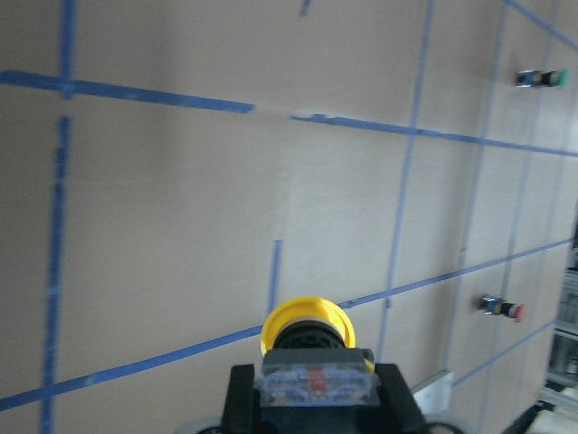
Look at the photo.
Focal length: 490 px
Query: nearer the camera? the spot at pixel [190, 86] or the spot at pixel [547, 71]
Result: The spot at pixel [190, 86].
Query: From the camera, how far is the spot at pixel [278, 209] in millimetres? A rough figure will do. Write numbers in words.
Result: Five hundred thirty-four millimetres.
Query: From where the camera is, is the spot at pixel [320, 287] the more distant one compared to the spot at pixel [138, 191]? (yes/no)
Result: Yes.
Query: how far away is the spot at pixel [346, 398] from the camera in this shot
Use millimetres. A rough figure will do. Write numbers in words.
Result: One hundred thirty millimetres.
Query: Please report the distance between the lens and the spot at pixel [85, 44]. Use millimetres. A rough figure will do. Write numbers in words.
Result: Three hundred sixty millimetres.
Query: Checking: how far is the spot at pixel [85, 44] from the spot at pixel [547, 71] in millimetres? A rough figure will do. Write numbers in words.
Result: Eight hundred forty-seven millimetres.
